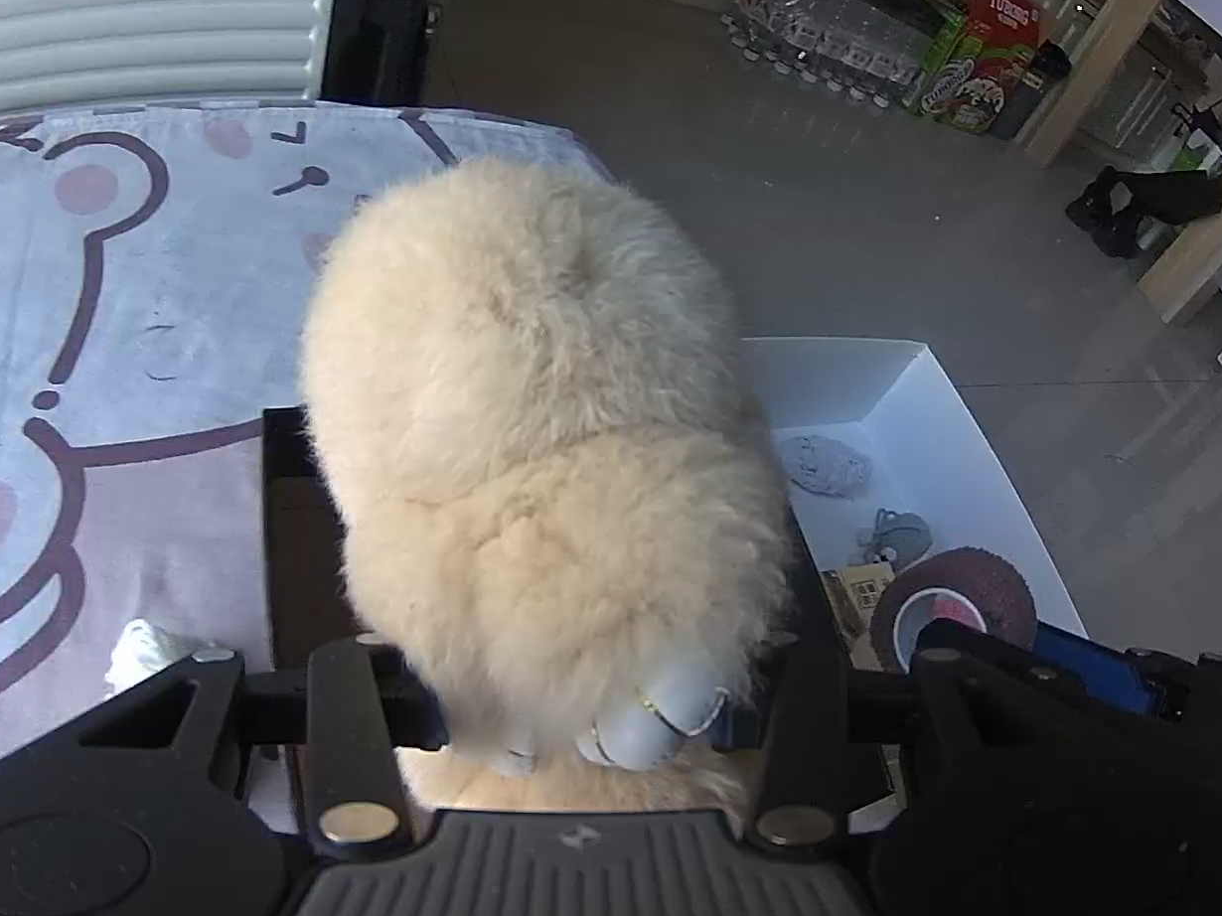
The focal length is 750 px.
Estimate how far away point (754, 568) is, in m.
0.097
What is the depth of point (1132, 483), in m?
0.848
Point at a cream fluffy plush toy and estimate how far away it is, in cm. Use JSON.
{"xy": [537, 424], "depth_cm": 9.9}
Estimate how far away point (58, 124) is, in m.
0.378
